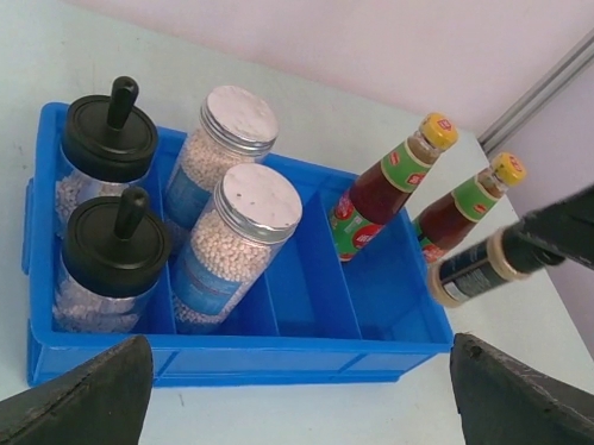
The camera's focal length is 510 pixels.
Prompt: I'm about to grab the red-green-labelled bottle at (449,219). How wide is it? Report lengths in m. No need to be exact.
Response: 0.04 m.

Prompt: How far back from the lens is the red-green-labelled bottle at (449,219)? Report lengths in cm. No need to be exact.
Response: 52 cm.

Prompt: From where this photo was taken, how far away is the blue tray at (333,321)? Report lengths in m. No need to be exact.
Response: 0.47 m.

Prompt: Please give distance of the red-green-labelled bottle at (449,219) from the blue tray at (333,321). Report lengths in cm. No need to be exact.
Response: 16 cm.

